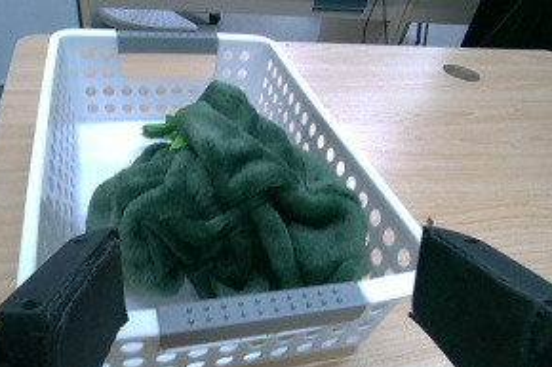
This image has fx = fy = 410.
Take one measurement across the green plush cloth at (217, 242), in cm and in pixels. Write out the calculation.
Actual size ≈ 11.6 cm
Edges: (163, 294), (311, 156)
Apparent size = √((311 − 163)² + (294 − 156)²) = 202 px
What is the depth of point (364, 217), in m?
0.22
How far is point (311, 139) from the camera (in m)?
0.27
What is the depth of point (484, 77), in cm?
54.4
